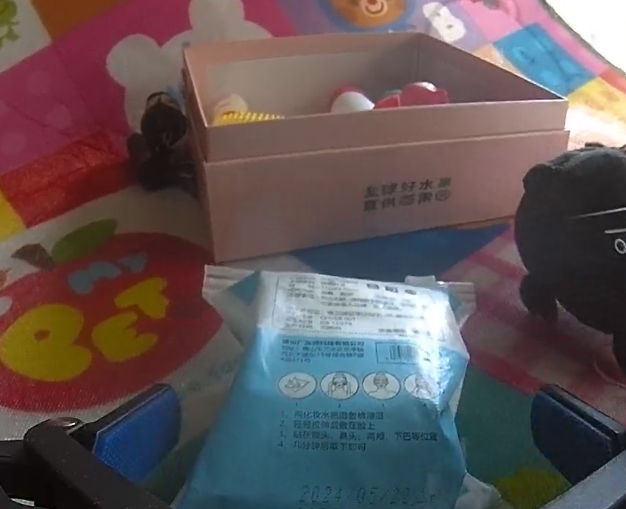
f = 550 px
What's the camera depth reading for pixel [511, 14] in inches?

22.3 inches

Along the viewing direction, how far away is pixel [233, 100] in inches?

15.9 inches

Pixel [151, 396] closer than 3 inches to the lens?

No

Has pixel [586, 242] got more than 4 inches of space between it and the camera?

Yes

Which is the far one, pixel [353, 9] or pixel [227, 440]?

Pixel [353, 9]

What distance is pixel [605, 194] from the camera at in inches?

7.1 inches

